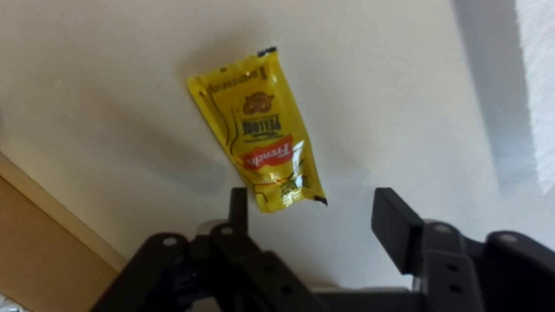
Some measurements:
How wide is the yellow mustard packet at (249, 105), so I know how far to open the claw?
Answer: Best guess: 0.036 metres.
